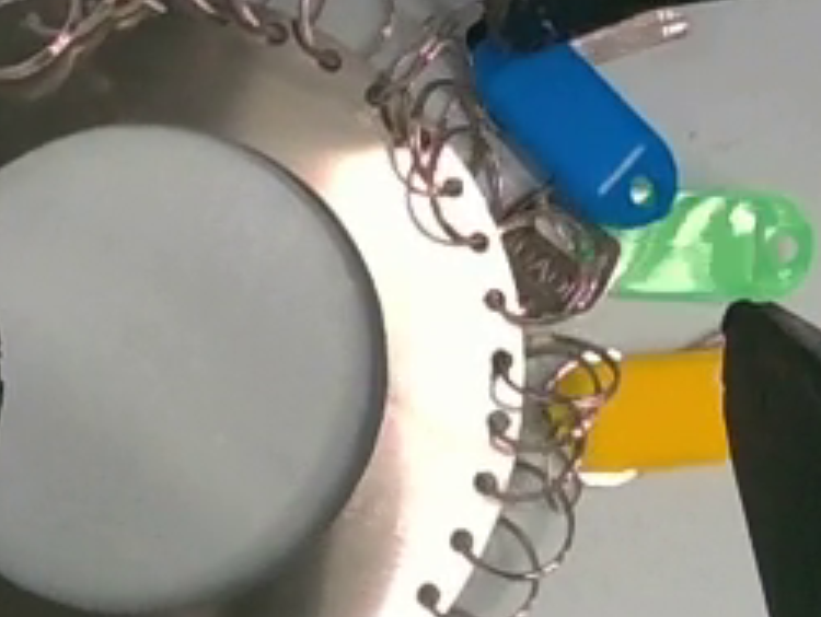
<question>Would swinging the camera right bring the yellow tag near <661, 418> closer to the middle of the image?</question>
<answer>yes</answer>
<question>Which way would a fan aimed from the blue-tagged key near <573, 129> at the green-tagged key near <727, 244> push the air, right or left as seen by the camera?</question>
<answer>right</answer>
<question>Compared with the right side of the image, does the left side show less or more of the green-tagged key near <727, 244>?</question>
<answer>less</answer>
<question>To push the blue-tagged key near <573, 129> off the farther of the photo's left and right edges, which side of it do I poke, left or right?</question>
<answer>right</answer>
<question>Moving the yellow tag near <661, 418> which way, left or right, would make it more off-centre in the picture?</question>
<answer>right</answer>
